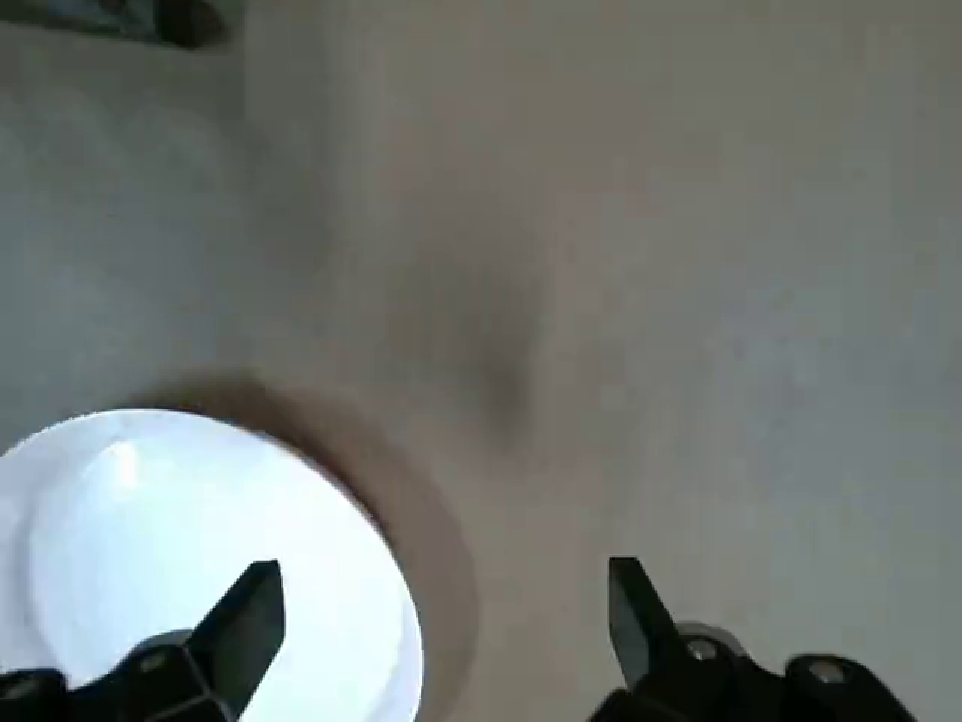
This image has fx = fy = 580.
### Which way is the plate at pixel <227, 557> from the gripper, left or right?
left

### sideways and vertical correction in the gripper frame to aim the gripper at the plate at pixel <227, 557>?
left 9.4 centimetres, then down 3.1 centimetres

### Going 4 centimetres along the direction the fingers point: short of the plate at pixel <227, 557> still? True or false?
true

